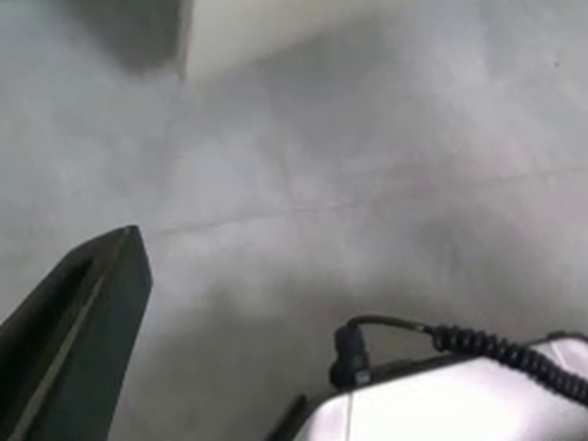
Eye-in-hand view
what is distance of the spot at pixel [54, 3] to the camera
(Unit: mm) Tell me briefly.
Estimated at 844 mm.

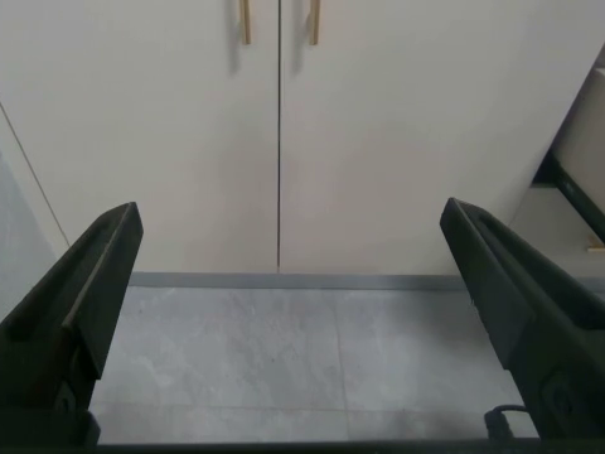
what is distance of the spot at pixel [76, 131] to the camera
(Unit: mm) Tell me briefly.
Estimated at 581 mm.

